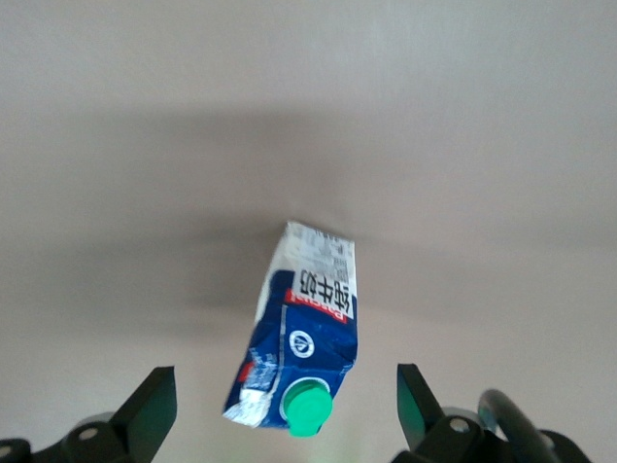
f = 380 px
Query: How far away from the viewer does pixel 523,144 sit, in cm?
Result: around 36cm
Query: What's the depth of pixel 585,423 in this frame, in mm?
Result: around 483mm
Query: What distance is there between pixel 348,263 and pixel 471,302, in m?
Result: around 0.17m
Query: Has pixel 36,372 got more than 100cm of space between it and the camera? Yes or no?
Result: no
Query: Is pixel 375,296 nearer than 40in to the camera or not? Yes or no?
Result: yes
